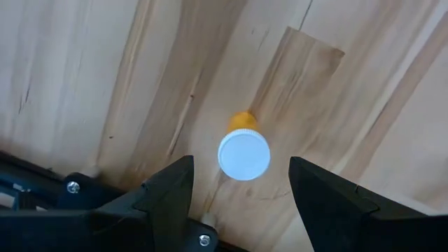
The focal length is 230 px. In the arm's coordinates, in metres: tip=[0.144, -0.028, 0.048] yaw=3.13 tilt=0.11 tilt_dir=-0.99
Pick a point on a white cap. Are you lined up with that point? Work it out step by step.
White cap: pixel (243, 154)
Spot straight below the gripper: (245, 152)
Gap right in the picture ≈ -0.001 m
Gap up in the picture ≈ -0.001 m
Picture right, in the arm's axes = (cos(yaw), sin(yaw)) = (cos(3.13), sin(3.13)) = (-1.000, 0.012)
Picture up, in the arm's axes = (-sin(yaw), cos(yaw)) = (-0.012, -1.000)
Move = gap right * picture right + gap up * picture up = -0.001 * (-1.000, 0.012) + (-0.001) * (-0.012, -1.000) = (0.001, 0.001) m
Goal = tip + move = (0.144, -0.028) + (0.001, 0.001) = (0.145, -0.027) m
Length of the move = sqrt(0.001^2 + 0.001^2) = 0.001 m
Lined up (within 0.02 m)? 0.001 < 0.02, so yes
